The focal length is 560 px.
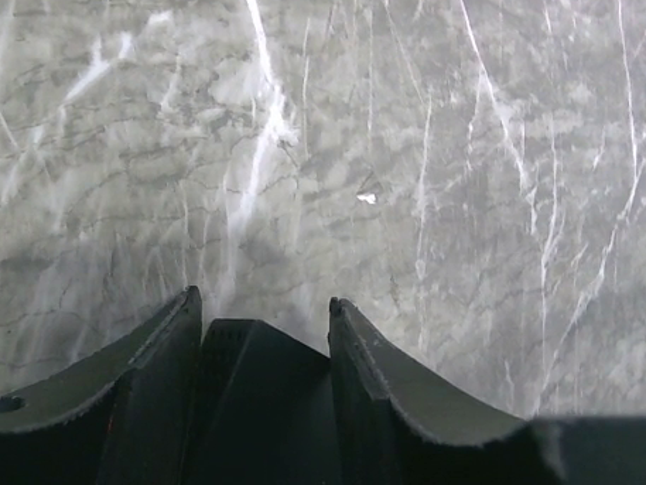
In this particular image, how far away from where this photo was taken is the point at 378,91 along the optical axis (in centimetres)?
20.5

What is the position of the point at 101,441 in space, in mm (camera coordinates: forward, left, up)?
(70, 29, -26)

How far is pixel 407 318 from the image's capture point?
7.89 inches

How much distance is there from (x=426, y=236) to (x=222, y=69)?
9.6 centimetres

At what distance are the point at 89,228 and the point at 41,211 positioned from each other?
0.040 feet

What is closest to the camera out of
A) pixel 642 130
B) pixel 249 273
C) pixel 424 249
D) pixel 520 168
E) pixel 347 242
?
pixel 249 273

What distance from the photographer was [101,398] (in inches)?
3.03

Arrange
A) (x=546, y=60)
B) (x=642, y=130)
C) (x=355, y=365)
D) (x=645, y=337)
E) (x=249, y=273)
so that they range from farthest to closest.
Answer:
(x=642, y=130), (x=645, y=337), (x=546, y=60), (x=249, y=273), (x=355, y=365)

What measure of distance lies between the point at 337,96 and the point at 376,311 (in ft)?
0.249

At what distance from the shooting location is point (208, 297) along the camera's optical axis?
0.512ft

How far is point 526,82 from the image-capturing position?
10.36 inches

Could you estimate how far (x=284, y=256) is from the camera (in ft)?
0.567

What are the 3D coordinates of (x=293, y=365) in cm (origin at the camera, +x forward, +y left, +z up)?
(14.9, 0.8, -3.3)

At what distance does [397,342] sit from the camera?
0.643ft

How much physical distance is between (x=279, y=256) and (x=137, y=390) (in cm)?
8.8

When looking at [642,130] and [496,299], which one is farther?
[642,130]

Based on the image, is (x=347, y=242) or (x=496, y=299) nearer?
(x=347, y=242)

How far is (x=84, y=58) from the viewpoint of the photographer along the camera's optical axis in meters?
0.143

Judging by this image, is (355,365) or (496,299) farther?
(496,299)

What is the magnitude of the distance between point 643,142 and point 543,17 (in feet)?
0.337

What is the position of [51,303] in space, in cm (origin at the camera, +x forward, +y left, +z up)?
(13.1, 6.7, -1.5)

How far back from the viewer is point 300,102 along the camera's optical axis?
18.4cm
